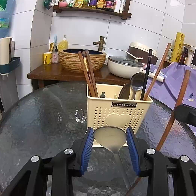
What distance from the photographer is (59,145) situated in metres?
0.283

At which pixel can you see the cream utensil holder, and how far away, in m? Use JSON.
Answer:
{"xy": [120, 116], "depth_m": 0.242}

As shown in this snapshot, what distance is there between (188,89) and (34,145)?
1.018m

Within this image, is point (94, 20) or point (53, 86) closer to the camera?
point (53, 86)

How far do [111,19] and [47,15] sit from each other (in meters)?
0.624

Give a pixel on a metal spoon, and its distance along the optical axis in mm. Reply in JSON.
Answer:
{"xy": [111, 139], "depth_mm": 124}

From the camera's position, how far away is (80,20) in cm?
94.4

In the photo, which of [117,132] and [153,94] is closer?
[117,132]

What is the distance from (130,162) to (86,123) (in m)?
0.191

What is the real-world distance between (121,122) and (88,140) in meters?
0.163

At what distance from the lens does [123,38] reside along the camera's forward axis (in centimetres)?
105.8

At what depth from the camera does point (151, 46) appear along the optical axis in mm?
1094

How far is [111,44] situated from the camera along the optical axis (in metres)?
1.088

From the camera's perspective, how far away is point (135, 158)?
0.074 meters

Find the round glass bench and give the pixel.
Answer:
(35, 116)

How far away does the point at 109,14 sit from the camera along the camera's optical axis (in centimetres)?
92.2

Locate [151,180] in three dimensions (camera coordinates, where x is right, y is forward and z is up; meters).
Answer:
(0.030, 0.048, -0.048)

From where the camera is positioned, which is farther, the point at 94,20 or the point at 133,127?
the point at 94,20

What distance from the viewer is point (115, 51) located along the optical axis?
1127mm

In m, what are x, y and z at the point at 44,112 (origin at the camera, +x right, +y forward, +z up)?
(-0.200, 0.393, -0.053)
